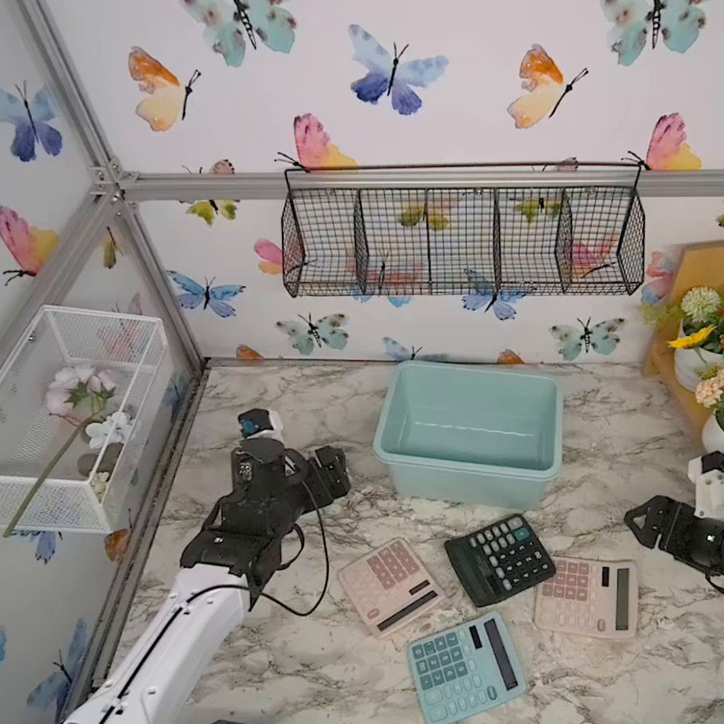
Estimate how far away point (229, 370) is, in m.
1.23
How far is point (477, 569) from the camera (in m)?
0.92
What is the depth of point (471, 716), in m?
0.80
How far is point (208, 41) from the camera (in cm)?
81.8
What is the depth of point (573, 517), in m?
1.01
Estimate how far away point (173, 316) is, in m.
1.16
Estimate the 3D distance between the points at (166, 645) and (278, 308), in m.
0.81
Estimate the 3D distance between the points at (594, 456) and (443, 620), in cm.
40.9
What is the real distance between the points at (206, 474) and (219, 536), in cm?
50.2
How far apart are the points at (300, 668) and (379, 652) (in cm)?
11.4
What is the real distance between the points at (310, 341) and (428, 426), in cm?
31.9
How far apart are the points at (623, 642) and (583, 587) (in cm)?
9.4
